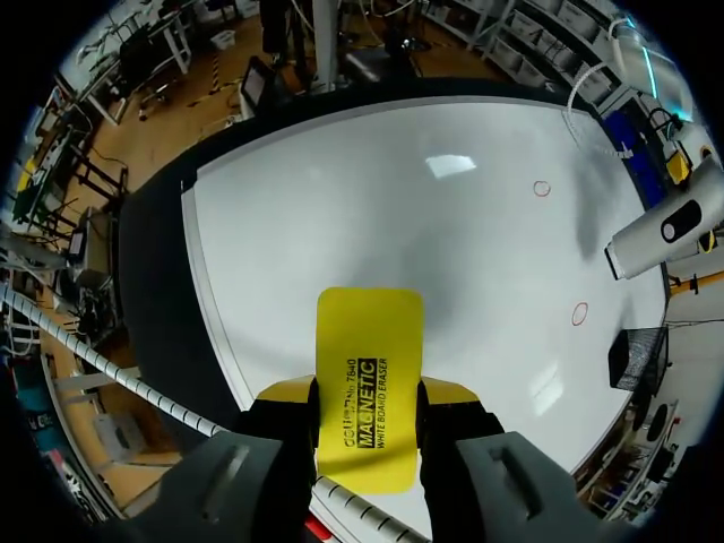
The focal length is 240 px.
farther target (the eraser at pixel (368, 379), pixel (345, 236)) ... pixel (345, 236)
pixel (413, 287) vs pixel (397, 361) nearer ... pixel (397, 361)
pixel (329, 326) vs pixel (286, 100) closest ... pixel (329, 326)
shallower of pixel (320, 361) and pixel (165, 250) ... pixel (320, 361)
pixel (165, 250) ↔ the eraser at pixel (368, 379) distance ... 233 mm
